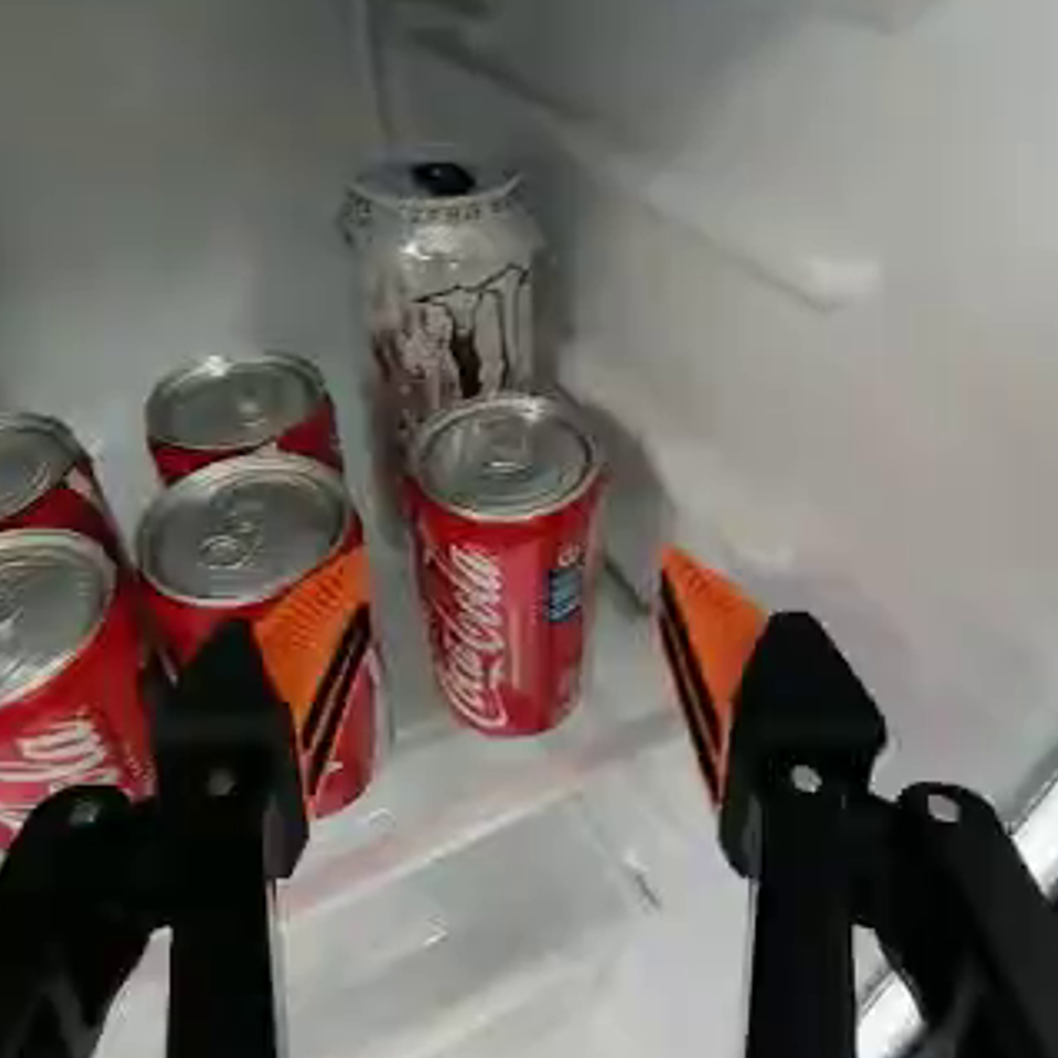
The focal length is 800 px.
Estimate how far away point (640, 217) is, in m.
0.232
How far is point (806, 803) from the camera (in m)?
0.119
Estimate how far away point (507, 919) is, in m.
0.376
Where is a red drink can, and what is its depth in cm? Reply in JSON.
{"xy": [251, 540], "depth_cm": 19.6}
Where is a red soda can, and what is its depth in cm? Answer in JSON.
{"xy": [510, 460], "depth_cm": 21.9}
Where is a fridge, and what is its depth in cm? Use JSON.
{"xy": [989, 24], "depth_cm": 13.2}
